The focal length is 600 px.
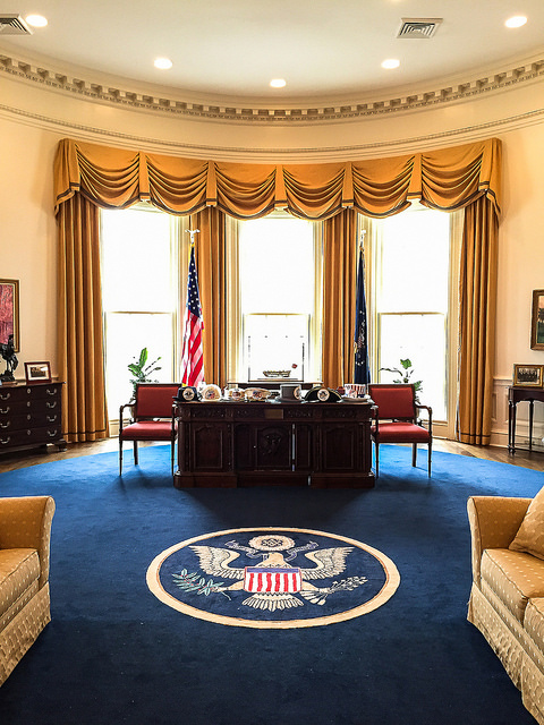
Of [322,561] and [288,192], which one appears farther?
[288,192]

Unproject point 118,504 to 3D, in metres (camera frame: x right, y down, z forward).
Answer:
(-1.29, 1.19, 4.98)

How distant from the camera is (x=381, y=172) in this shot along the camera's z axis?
796 centimetres

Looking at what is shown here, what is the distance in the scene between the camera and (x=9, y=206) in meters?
6.95

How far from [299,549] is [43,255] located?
17.0ft

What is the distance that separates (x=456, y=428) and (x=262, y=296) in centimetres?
323

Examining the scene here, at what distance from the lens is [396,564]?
3.69 meters

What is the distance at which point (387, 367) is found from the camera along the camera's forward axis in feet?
27.8

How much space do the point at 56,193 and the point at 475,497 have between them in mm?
6332

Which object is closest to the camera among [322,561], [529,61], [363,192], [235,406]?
[322,561]

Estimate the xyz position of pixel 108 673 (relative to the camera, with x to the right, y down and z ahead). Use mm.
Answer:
(-689, 1308, 2502)

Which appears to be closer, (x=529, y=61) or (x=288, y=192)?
(x=529, y=61)

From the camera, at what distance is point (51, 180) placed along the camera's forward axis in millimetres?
7340

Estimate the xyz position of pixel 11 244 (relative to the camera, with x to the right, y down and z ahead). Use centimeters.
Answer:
(-305, -139, 698)

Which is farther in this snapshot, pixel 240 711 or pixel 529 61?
pixel 529 61

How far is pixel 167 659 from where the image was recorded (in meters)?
2.61

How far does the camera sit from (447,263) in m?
8.04

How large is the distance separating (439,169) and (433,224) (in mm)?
803

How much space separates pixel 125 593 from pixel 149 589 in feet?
0.43

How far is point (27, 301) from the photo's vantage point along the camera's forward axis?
718 centimetres

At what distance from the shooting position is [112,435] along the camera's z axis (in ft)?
26.5

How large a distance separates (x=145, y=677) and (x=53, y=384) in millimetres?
5058

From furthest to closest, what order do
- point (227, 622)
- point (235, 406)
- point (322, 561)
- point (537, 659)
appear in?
point (235, 406)
point (322, 561)
point (227, 622)
point (537, 659)
